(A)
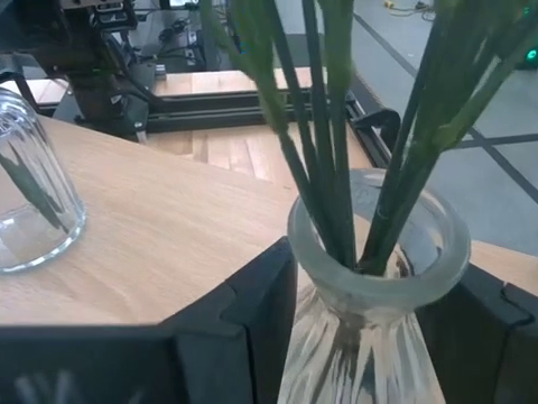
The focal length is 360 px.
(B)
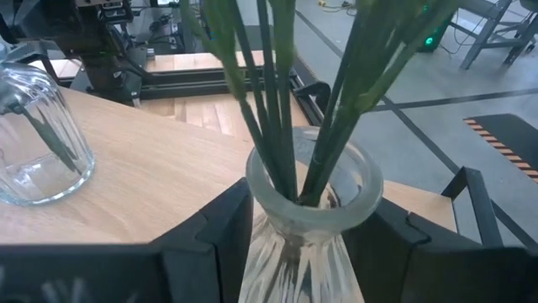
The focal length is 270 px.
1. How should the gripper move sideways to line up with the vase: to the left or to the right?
left
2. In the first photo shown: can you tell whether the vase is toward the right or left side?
left
